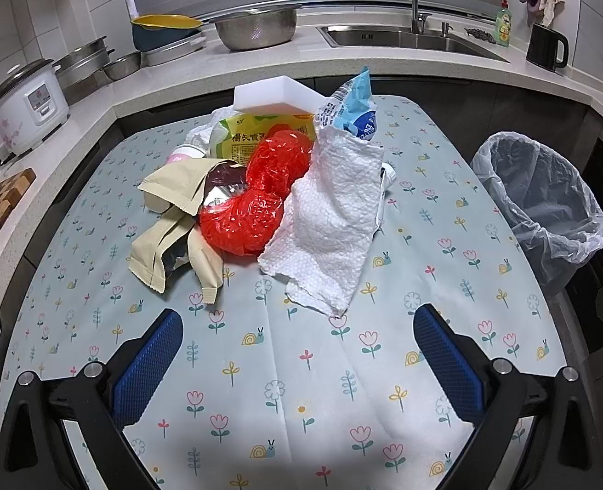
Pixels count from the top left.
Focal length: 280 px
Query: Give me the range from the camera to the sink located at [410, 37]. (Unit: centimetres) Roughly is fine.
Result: 81 centimetres.
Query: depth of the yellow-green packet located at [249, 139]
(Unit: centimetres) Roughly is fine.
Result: 34 centimetres.
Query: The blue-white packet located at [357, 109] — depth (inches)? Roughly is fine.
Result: 10 inches.
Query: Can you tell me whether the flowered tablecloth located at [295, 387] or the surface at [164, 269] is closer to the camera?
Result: The flowered tablecloth located at [295, 387].
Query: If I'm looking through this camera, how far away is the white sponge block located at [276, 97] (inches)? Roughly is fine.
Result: 10 inches.
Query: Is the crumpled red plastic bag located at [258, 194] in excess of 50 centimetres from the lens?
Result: No.
